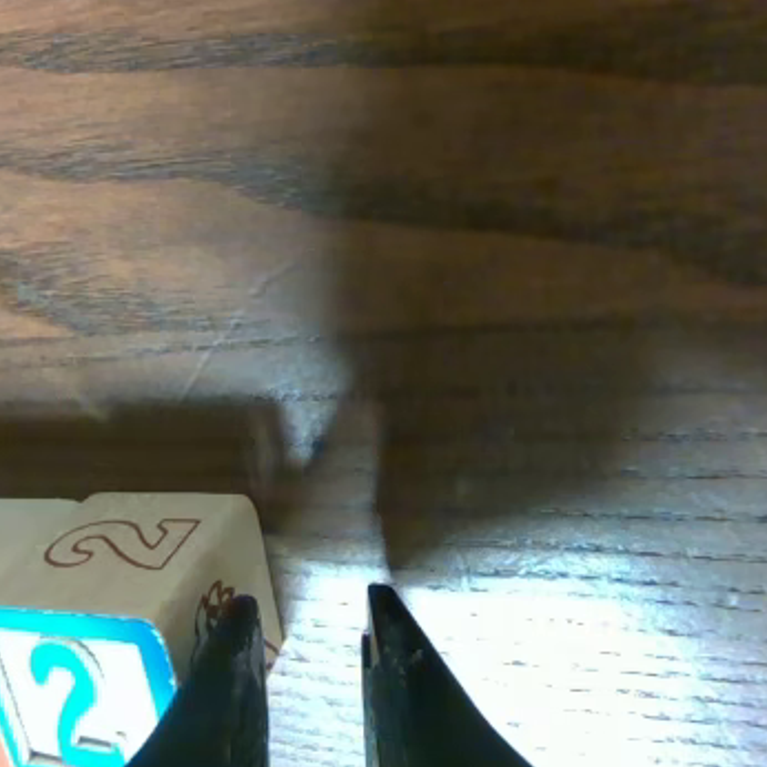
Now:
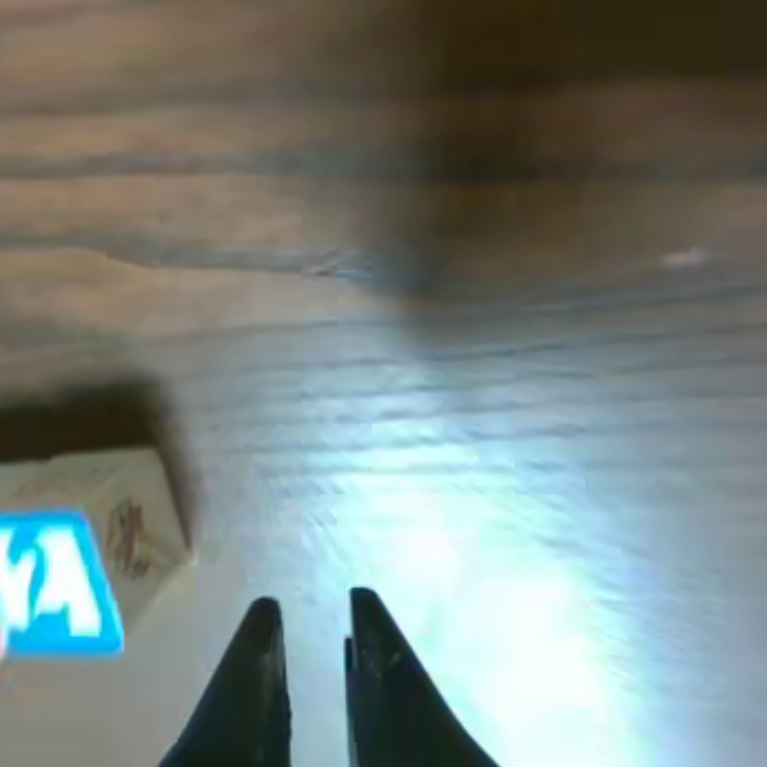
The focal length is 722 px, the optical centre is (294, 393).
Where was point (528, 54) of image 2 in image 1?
out of view
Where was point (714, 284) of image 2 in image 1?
out of view
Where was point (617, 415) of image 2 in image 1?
out of view
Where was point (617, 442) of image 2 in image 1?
out of view
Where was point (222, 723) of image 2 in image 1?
on the gripper
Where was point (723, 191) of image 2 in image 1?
out of view
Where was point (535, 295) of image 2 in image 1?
out of view
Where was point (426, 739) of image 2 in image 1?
on the gripper
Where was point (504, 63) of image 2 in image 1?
out of view
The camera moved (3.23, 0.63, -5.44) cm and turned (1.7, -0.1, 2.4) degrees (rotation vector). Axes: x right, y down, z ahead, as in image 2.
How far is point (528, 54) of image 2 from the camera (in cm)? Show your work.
In image 1: out of view, so can't triangulate
Depth by eye ~ 11.2 cm
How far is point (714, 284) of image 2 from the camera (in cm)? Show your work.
In image 1: out of view, so can't triangulate
Depth by eye ~ 11.5 cm
